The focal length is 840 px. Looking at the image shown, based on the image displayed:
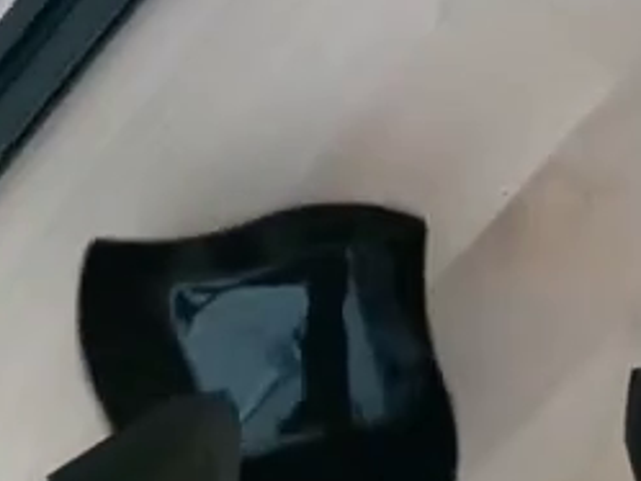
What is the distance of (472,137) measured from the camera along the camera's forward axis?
23.2 centimetres

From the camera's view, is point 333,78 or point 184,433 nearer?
point 184,433

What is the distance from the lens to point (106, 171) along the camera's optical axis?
0.777ft

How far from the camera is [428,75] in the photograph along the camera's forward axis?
0.229 metres

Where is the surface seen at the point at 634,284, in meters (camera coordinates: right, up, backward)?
(0.091, -0.013, -0.237)

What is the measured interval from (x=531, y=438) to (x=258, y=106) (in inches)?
4.97

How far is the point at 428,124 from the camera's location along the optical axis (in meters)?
0.232

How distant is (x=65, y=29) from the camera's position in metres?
0.217

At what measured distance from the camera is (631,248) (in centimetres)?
23.6

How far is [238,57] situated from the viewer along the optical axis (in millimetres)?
230

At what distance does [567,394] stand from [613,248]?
0.150 feet

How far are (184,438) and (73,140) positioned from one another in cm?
16.7

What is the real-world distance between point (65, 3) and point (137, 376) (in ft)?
0.330

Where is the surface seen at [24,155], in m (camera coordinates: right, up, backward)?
(-0.082, 0.024, -0.236)

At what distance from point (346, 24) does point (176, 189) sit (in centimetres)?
6.6

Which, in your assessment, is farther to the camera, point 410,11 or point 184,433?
point 410,11

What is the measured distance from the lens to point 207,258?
227 millimetres

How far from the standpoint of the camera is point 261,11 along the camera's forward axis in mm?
228

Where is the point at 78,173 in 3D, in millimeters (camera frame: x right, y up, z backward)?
(-68, 19, -237)

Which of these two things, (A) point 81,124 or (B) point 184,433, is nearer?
(B) point 184,433

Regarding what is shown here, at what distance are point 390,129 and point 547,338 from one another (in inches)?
3.00
